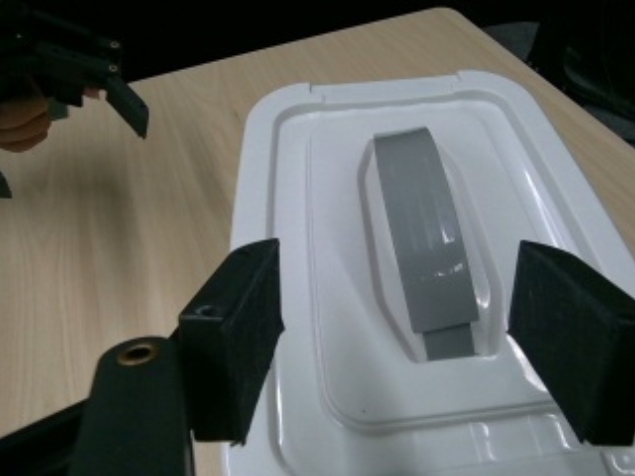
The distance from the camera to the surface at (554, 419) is 5.6 inches.
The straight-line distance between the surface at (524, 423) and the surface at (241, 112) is 16.5 inches.
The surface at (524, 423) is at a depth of 5.6 inches.
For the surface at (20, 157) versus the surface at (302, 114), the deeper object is the surface at (20, 157).
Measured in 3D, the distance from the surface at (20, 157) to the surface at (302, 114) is 13.7 inches.
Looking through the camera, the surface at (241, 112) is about 18.7 inches away.
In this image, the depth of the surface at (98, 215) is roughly 15.7 inches.
